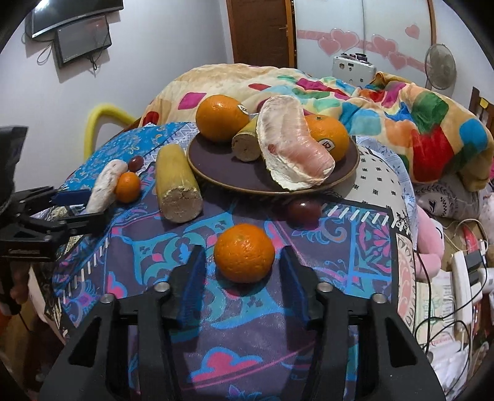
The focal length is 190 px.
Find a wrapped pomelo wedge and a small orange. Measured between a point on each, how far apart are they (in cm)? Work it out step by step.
Wrapped pomelo wedge: pixel (293, 145), depth ≈ 14.5 cm
Small orange: pixel (244, 253), depth ≈ 10.1 cm
Offset across the image ≈ 8.5 cm
Depth offset = 14.5 - 10.1 = 4.4 cm
Distance = sqrt(offset across the image^2 + depth offset^2) = sqrt(8.5^2 + 4.4^2) = 9.6 cm
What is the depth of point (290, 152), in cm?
14.5
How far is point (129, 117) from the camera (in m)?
1.162
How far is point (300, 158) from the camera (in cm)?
14.1
